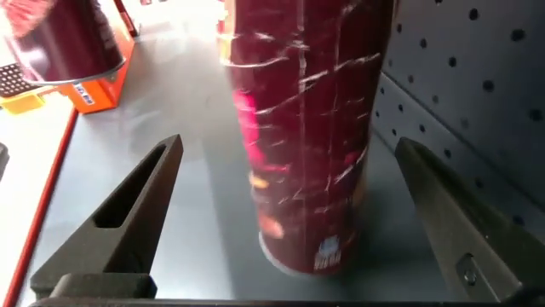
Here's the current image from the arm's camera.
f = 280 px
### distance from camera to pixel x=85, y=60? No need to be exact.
196 mm

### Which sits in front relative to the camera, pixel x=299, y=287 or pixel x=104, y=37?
pixel x=299, y=287

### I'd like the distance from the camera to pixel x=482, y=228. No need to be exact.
75 mm

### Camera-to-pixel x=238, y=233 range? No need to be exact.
202 mm

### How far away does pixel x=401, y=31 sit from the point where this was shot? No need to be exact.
201 mm

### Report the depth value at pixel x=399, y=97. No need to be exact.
221 mm

